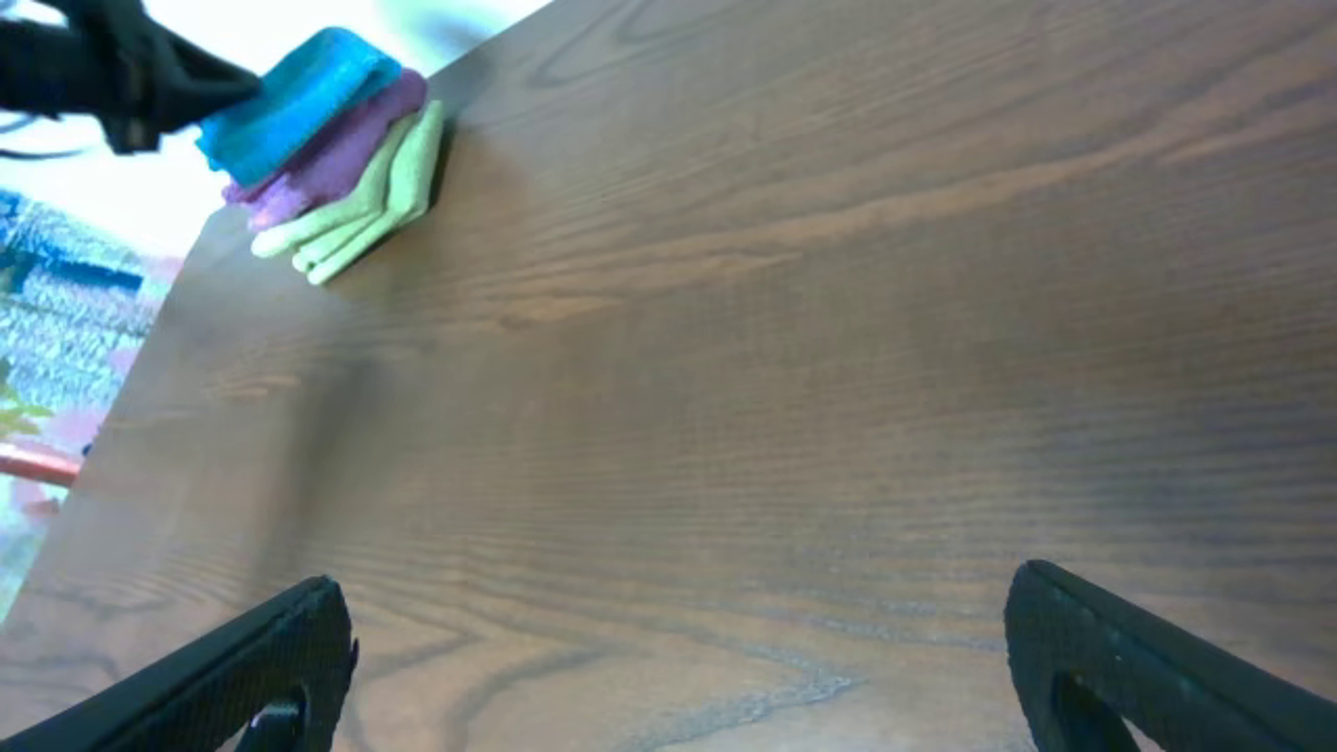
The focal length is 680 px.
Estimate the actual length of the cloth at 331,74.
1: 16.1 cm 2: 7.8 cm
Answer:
1
